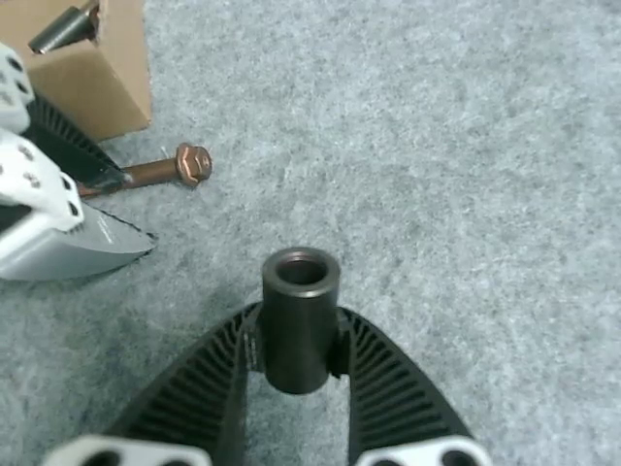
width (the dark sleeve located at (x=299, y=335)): 2.1 centimetres
